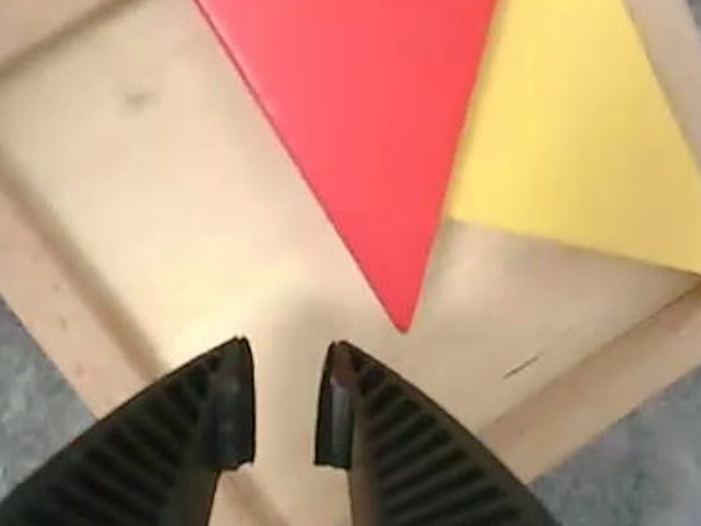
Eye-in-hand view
Operator: which one is more distant the spot at pixel (31, 253) or the spot at pixel (534, 440)
Robot: The spot at pixel (534, 440)
Operator: Check whether the distance from the camera to the spot at pixel (54, 215) exceeds 9 cm. Write 1 for yes and 0 for no.
Robot: 1
Operator: Work out how far the spot at pixel (148, 399) is from the camera's viewpoint. Give it in cm.
Robot: 10.7 cm
Operator: Guess how far the spot at pixel (36, 152) is from the lens. Give it in cm.
Robot: 13.6 cm
Operator: Work out how far the spot at pixel (44, 168) is from the camera's viewpoint. Give it in cm.
Robot: 13.7 cm
Operator: Camera-to-spot at pixel (611, 27) range (cm)?
Robot: 15.6 cm
